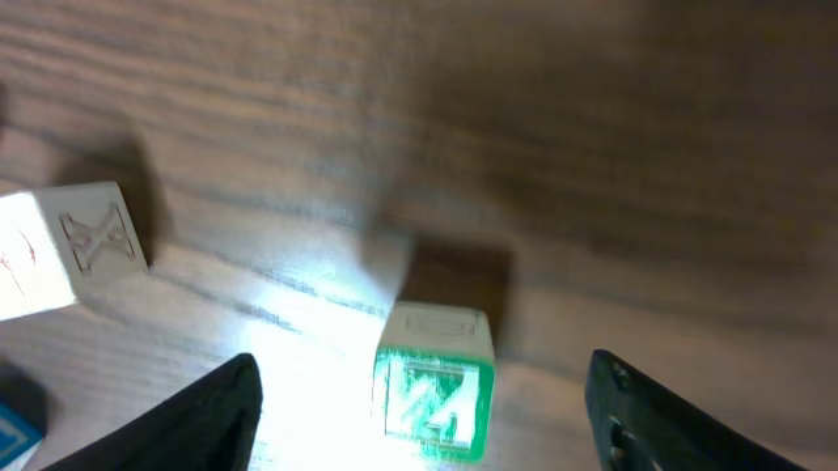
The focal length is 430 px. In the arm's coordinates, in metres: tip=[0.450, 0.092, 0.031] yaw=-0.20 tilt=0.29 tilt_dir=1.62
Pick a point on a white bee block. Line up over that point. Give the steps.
White bee block: pixel (71, 249)
Going straight down, the gripper lands at: (417, 368)
Gap right in the image ≈ -0.094 m
Gap up in the image ≈ 0.027 m
Image right, in the arm's axes = (cos(yaw), sin(yaw)) = (cos(-0.20), sin(-0.20)) = (0.980, -0.199)
Image up, in the arm's axes = (-sin(yaw), cos(yaw)) = (0.199, 0.980)
Move = gap right × image right + gap up × image up = -0.094 × (0.980, -0.199) + 0.027 × (0.199, 0.980) = (-0.087, 0.045) m
New position = tip + move = (0.450, 0.092) + (-0.087, 0.045) = (0.363, 0.137) m
Distance to move = √((-0.087)² + 0.045²) = 0.098 m
Lined up before moving (within 0.02 m)? 0.098 ≥ 0.02, so no
